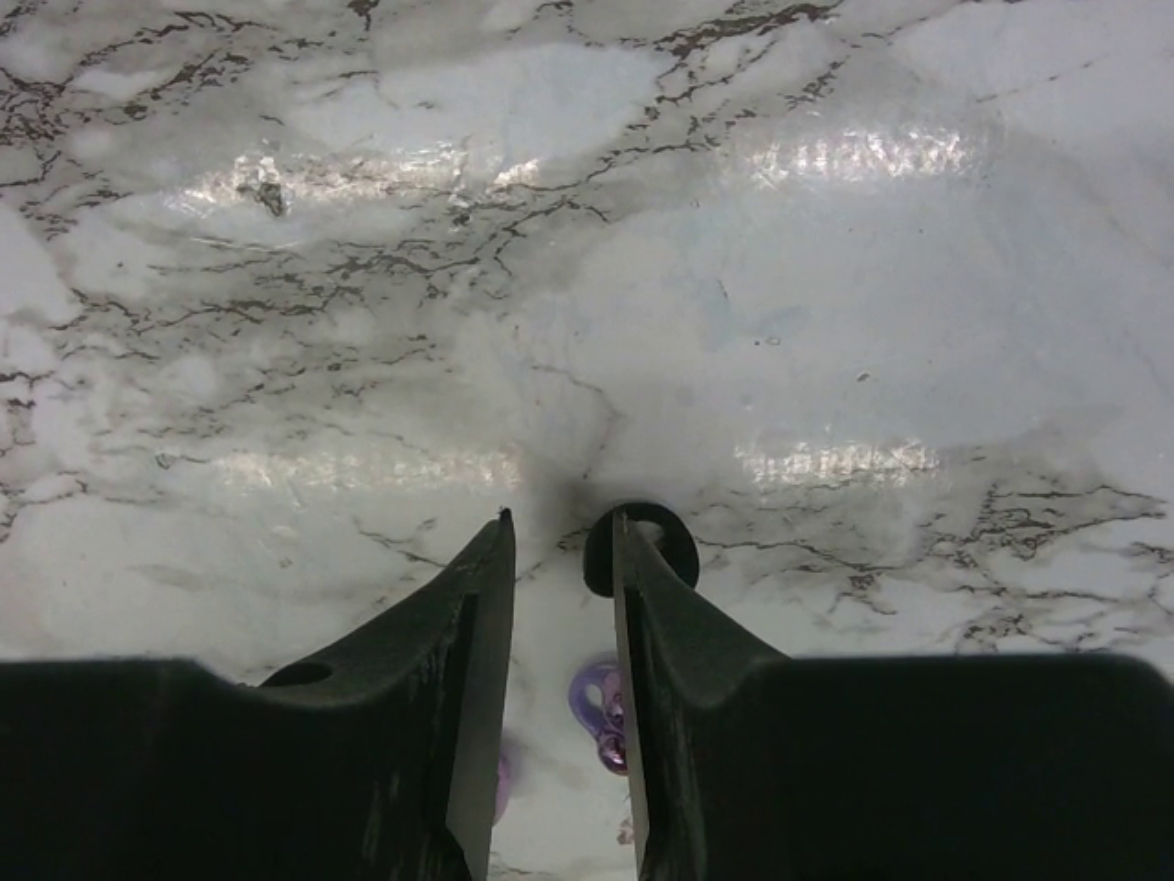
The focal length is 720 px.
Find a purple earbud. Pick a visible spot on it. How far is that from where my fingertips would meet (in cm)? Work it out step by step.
Where the fingertips would meet: pixel (562, 539), depth: about 14.9 cm
Purple earbud: pixel (600, 716), depth: about 18.4 cm
Ahead = object depth - fingertip depth = 18.4 - 14.9 = 3.5 cm
Right of the fingertips: about 0.8 cm
Down from the fingertips: about 5.0 cm
Total distance = sqrt(ahead^2 + right^2 + down^2) = sqrt(3.5^2 + 0.8^2 + 5.0^2) = 6.2 cm
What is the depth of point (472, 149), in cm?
14.8
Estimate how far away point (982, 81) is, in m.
0.137
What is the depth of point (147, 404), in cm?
17.0
